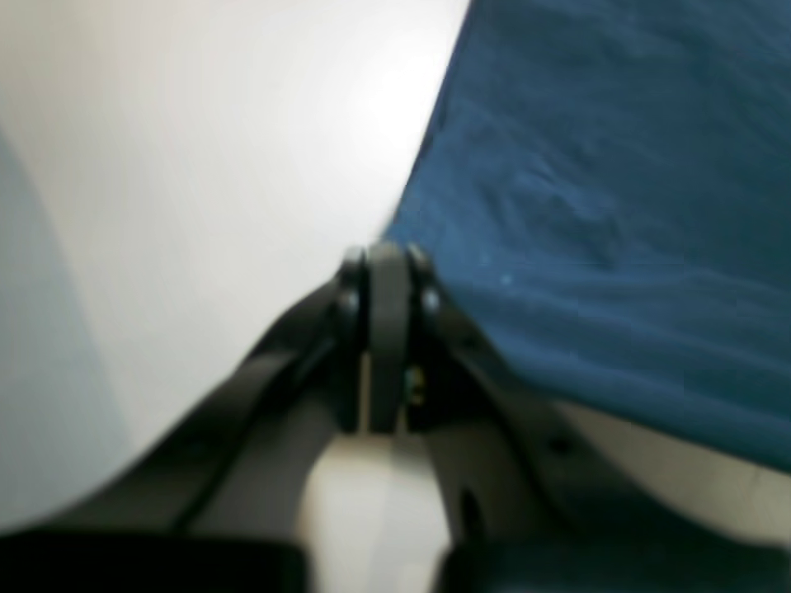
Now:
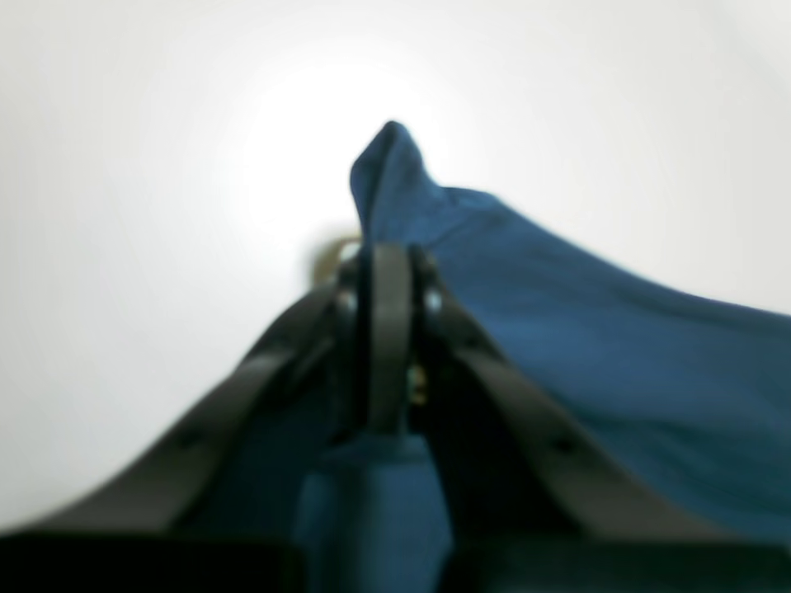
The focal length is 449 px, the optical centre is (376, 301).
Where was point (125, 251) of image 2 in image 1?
[365, 23]
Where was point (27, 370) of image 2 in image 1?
[307, 92]
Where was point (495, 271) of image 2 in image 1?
[616, 53]
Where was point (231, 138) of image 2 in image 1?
out of view
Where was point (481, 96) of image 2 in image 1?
out of view
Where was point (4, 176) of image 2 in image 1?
out of view
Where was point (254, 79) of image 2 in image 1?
out of view
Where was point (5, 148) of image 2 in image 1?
out of view
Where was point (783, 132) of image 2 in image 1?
out of view
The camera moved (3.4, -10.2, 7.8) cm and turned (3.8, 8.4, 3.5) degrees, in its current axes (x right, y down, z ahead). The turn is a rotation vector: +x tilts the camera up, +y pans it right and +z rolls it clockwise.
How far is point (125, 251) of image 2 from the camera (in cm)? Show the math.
Match in image 1: (365, 23)
Lens distortion: small
With the camera's turn undone = (365, 23) rotated by (-3.8, -8.4, -3.5) degrees = (284, 62)
Shift in y = 62 - 251 = -189 px
Pixels from centre = 62 - 301 = -239 px
Depth = (focal length · move down - pixels from centre · move ahead) / shift = (449 · (-10.2) - (-239) · 7.8) / (-189) = (-4579.8 - (-1864.2)) / (-189) = -2715.6 / (-189) = 14.4 cm
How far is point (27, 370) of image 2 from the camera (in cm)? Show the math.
Match in image 1: (307, 92)
Lens distortion: small
With the camera's turn undone = (307, 92) rotated by (-3.8, -8.4, -3.5) degrees = (229, 127)
Shift in y = 127 - 370 = -243 px
Pixels from centre = 127 - 301 = -174 px
Depth = (focal length · move down - pixels from centre · move ahead) / shift = (449 · (-10.2) - (-174) · 7.8) / (-243) = (-4579.8 - (-1357.2)) / (-243) = -3222.6 / (-243) = 13.3 cm
